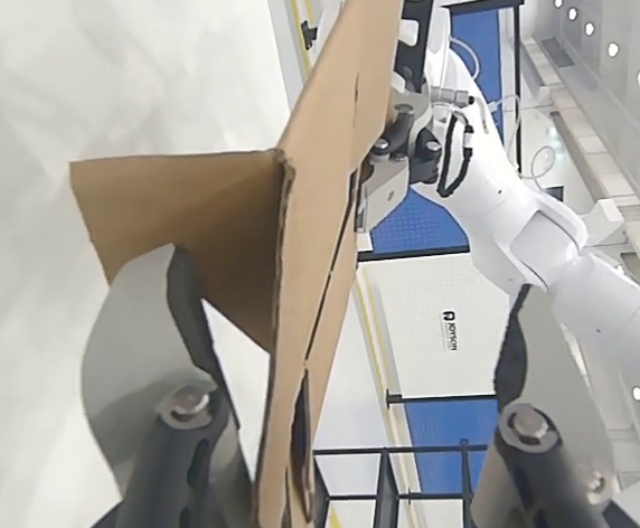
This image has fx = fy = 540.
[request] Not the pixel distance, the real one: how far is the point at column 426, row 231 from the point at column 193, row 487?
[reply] Just about 3479 mm.
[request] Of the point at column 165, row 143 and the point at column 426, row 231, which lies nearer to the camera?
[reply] The closer one is the point at column 165, row 143.
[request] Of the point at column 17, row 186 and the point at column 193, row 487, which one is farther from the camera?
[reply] The point at column 17, row 186 is deeper.
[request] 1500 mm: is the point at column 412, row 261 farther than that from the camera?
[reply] yep
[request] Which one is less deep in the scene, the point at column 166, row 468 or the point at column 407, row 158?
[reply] It looks like the point at column 166, row 468 is nearer.
